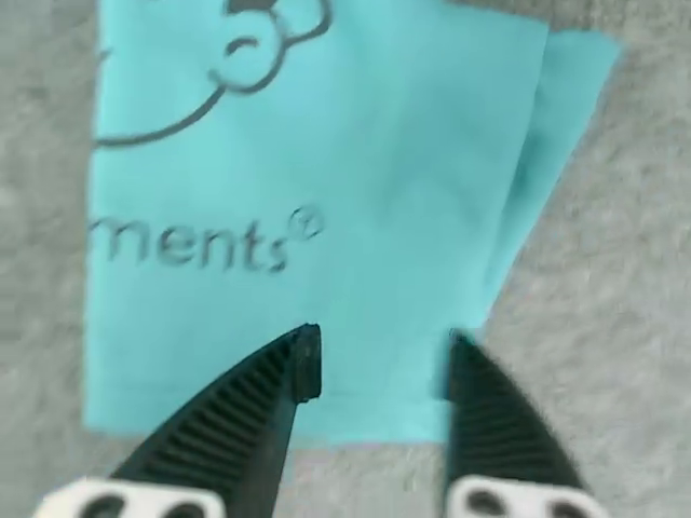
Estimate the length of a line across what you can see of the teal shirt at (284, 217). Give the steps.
Physical span ≈ 16.9 cm
Endpoints: (89, 209), (531, 229)
Span in pixels = √((531 - 89)² + (229 - 209)²) = 442 px
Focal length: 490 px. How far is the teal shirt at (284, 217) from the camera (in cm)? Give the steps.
Distance = focal length · physical span / span in pixels = 490 · 16.9 / 442 = 18.7 cm
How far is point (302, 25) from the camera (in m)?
0.169
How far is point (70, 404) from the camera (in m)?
0.196
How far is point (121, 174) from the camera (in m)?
0.173
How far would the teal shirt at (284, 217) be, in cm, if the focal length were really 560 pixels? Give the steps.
Distance = focal length · physical span / span in pixels = 560 · 16.9 / 442 = 21.4 cm
